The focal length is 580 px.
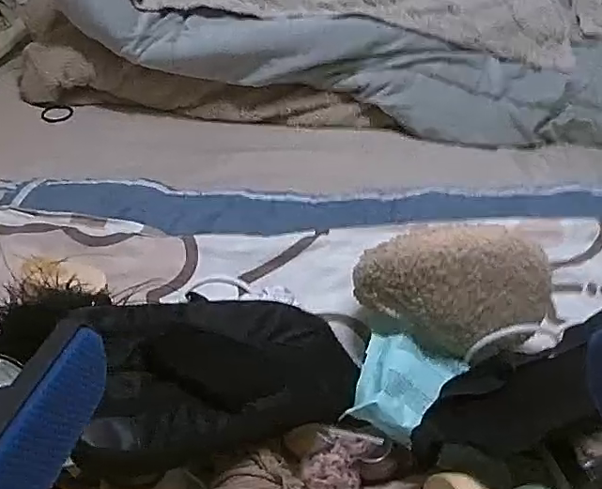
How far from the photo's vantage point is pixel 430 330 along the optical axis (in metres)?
0.412

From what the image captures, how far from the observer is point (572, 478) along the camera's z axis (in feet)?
1.126

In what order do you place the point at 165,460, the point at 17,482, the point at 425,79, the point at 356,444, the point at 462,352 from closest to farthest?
the point at 17,482 < the point at 165,460 < the point at 356,444 < the point at 462,352 < the point at 425,79

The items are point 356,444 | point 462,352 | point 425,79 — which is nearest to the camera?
point 356,444

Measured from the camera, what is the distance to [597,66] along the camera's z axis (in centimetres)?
76.3

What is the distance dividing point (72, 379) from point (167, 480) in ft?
0.918

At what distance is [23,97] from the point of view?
2.632 ft

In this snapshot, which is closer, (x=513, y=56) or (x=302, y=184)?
(x=302, y=184)

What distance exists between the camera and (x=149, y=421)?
1.044 feet

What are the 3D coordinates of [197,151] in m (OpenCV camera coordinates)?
(-0.136, -0.119, 0.739)

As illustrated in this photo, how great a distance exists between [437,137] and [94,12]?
1.667 feet

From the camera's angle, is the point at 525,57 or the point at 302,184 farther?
the point at 525,57

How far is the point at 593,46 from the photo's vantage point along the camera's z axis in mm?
779

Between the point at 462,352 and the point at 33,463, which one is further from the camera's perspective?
the point at 462,352

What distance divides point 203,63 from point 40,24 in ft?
0.977

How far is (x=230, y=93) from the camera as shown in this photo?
80.0 centimetres

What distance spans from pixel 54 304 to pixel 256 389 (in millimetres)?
160

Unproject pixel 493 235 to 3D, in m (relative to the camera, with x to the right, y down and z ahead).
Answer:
(0.136, -0.005, 0.394)

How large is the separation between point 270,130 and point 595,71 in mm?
497

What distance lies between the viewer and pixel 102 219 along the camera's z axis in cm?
57.3

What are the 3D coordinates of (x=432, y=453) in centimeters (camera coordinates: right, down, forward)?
(8.3, 14.0, 35.6)

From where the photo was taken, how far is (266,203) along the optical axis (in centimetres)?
64.2

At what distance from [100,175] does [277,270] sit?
0.911 feet
